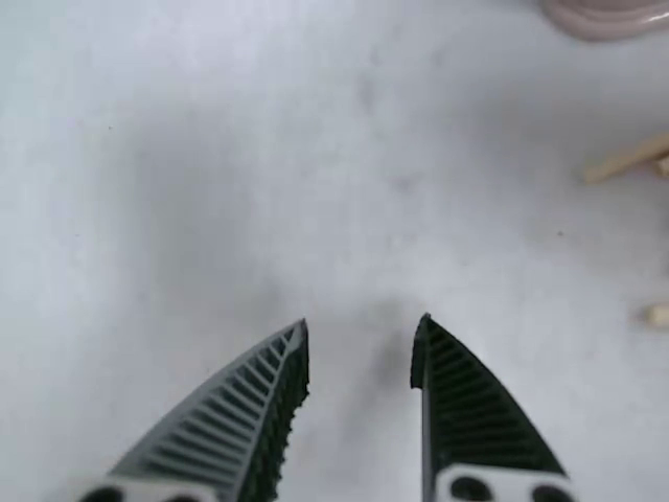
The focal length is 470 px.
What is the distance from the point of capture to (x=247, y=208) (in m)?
0.188

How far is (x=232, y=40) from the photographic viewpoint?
19.6 centimetres

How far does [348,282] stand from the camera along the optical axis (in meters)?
0.173

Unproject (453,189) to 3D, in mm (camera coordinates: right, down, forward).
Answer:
(41, -21, 163)

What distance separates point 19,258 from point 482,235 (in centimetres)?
21.0

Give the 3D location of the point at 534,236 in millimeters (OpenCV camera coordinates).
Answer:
(65, -5, 154)

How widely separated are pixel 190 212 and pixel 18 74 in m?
0.120

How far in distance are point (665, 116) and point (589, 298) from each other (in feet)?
0.197

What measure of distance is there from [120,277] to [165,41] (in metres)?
0.105

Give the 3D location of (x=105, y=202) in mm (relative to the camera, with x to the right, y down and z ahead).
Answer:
(-101, -22, 210)

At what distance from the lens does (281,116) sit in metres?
0.186

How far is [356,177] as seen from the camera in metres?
0.173

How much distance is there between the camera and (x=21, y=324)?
22.2 cm

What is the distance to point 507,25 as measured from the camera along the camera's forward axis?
0.164m

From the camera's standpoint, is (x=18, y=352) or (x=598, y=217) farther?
(x=18, y=352)

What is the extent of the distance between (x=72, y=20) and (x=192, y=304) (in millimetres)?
148

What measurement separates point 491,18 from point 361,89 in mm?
51

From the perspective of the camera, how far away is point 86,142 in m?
0.214

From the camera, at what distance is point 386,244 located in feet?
0.551
